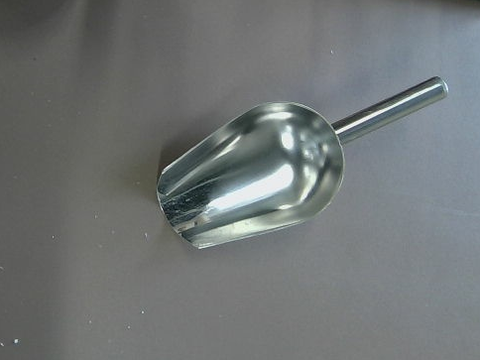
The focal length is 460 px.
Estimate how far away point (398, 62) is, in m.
0.409
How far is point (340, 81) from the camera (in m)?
0.402
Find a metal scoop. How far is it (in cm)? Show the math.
Pixel: (255, 175)
Edge pixels: (171, 225), (431, 78)
Size in the image = √((431 - 171)² + (225 - 78)²) = 299 px
Real size ≈ 23.5 cm
Distance = focal length · real size / size in the image = 460 · 23.5 / 299 = 36.2 cm
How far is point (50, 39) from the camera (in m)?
0.374
